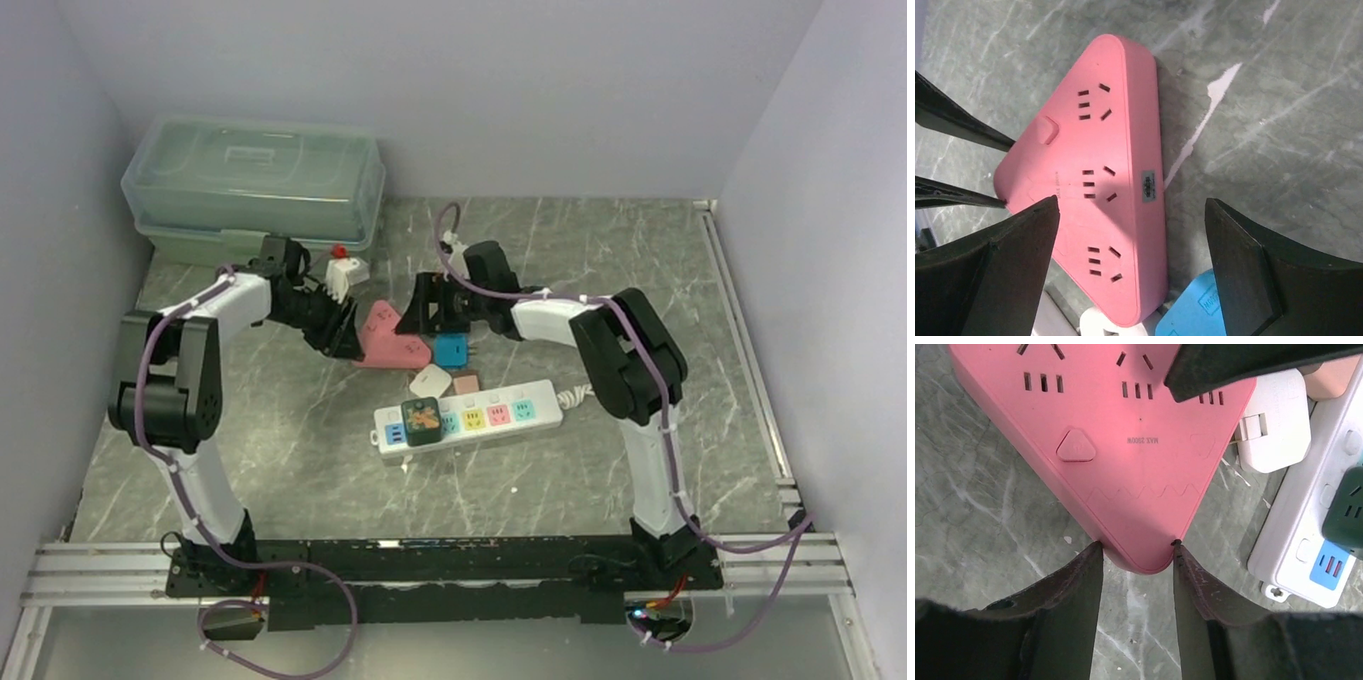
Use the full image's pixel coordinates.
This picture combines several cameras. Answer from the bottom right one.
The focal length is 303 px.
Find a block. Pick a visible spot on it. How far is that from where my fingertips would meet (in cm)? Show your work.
Where the fingertips would meet: at (1138, 549), depth ≈ 14.9 cm
Block: at (1135, 449), depth ≈ 13.9 cm
Ahead = object depth − fingertip depth = 13.9 − 14.9 = -1.0 cm
Right of the fingertips ≈ -0.1 cm
Down from the fingertips ≈ -4.7 cm
Straight-line distance = √(ahead² + right² + down²) = √((-1.0)² + (-0.1)² + (-4.7)²) = 4.8 cm
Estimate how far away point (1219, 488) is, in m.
0.211
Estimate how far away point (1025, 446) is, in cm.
12.6
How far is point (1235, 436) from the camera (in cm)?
20.3
